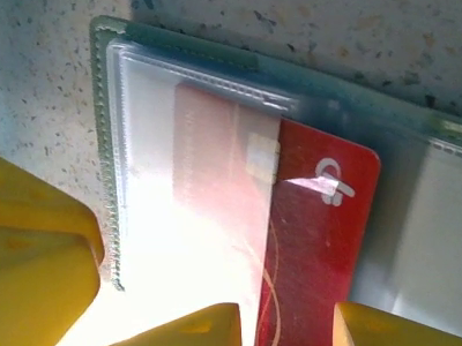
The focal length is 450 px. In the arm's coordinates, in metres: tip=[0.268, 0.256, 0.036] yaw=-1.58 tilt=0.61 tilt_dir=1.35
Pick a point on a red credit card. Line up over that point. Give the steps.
Red credit card: at (328, 173)
Going straight down, the gripper lands at: (330, 282)
Error right in the image ≈ -0.001 m
Error up in the image ≈ 0.028 m
Image right, in the arm's axes = (cos(yaw), sin(yaw)) = (cos(-1.58), sin(-1.58)) = (-0.009, -1.000)
Image up, in the arm's axes = (-sin(yaw), cos(yaw)) = (1.000, -0.009)
Move = error right · image right + error up · image up = -0.001 · (-0.009, -1.000) + 0.028 · (1.000, -0.009) = (0.028, 0.001) m
Target = tip + move = (0.268, 0.256) + (0.028, 0.001) = (0.296, 0.257) m
Distance to move = √(0.028² + 0.001²) = 0.028 m
Lined up before the move (within 0.02 m)? 0.028 ≥ 0.02, so no
